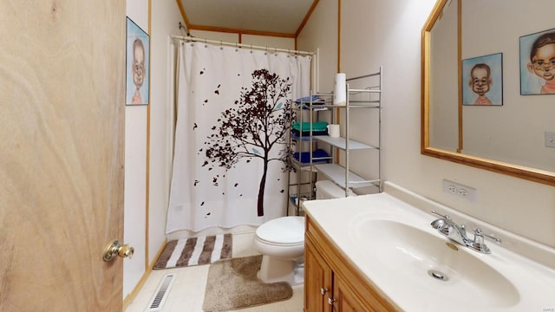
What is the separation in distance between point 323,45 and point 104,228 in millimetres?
2347

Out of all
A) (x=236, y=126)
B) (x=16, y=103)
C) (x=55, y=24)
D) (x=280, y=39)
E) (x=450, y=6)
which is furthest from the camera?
(x=280, y=39)

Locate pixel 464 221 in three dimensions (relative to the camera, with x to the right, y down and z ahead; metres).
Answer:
(0.77, 0.27, 0.97)

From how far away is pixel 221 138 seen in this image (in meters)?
2.41

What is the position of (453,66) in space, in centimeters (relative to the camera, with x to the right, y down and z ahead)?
(77, -39, 103)

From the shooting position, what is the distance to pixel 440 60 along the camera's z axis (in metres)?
1.08

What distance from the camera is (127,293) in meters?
1.53

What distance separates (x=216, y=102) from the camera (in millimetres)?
2363

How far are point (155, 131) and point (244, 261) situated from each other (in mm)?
1340

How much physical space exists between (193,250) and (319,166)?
1412mm

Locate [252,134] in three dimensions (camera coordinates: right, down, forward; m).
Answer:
(-0.26, -0.22, 2.48)

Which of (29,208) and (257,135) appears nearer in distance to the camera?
(29,208)

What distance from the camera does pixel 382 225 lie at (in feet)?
3.49

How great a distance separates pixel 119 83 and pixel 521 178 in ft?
4.38

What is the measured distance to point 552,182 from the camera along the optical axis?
71 centimetres

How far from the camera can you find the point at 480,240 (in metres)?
0.83

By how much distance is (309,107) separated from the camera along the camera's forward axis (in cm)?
213

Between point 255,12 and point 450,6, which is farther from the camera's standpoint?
point 255,12

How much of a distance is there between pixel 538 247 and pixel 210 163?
88.8 inches

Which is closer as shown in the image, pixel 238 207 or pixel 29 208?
pixel 29 208

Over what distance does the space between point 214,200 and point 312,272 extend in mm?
1548

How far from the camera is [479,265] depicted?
78 cm

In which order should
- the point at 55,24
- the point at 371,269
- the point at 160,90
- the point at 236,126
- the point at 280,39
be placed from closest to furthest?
the point at 55,24, the point at 371,269, the point at 160,90, the point at 236,126, the point at 280,39
